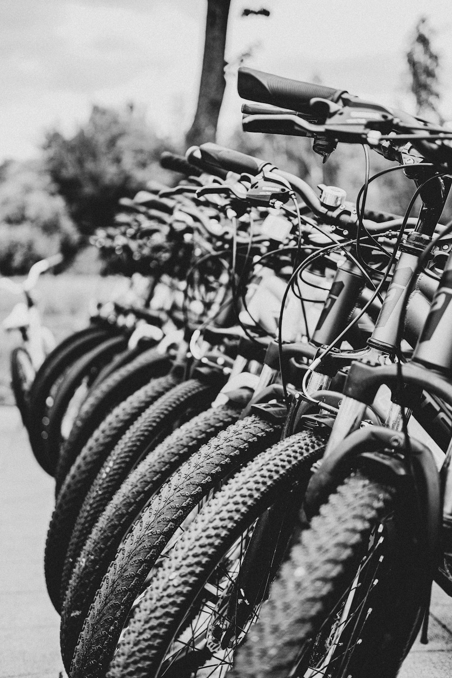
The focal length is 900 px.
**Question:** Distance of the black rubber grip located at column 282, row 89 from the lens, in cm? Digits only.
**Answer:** 99.5

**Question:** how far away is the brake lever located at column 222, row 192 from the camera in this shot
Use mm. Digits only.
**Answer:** 1321

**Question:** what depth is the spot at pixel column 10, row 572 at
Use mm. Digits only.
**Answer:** 1697

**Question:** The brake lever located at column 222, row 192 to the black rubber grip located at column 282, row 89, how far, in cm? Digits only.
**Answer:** 33.8

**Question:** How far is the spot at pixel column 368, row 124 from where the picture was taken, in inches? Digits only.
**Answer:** 36.6

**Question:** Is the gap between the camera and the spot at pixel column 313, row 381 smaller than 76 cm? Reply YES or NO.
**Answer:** NO

